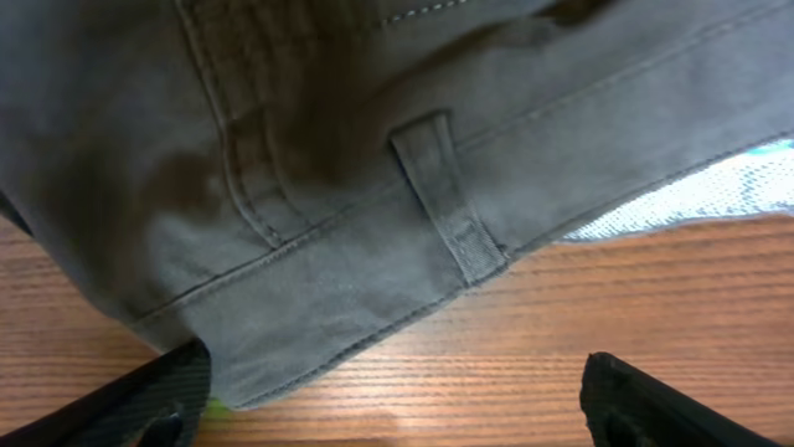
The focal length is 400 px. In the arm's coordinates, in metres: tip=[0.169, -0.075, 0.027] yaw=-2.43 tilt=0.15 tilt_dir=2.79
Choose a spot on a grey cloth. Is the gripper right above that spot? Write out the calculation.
Grey cloth: pixel (290, 162)
Spot straight below the gripper: (388, 279)
Gap right in the image ≈ -0.025 m
Gap up in the image ≈ 0.037 m
Image right, in the arm's axes = (cos(yaw), sin(yaw)) = (cos(-2.43), sin(-2.43)) = (-0.757, -0.653)
Image up, in the arm's axes = (-sin(yaw), cos(yaw)) = (0.653, -0.757)
Move = gap right · image right + gap up · image up = -0.025 · (-0.757, -0.653) + 0.037 · (0.653, -0.757) = (0.043, -0.012) m
Goal = tip + move = (0.169, -0.075) + (0.043, -0.012) = (0.212, -0.087) m
Distance to move = √(0.043² + (-0.012)²) = 0.045 m
Lined up (within 0.02 m)? 0.045 ≥ 0.02, so no
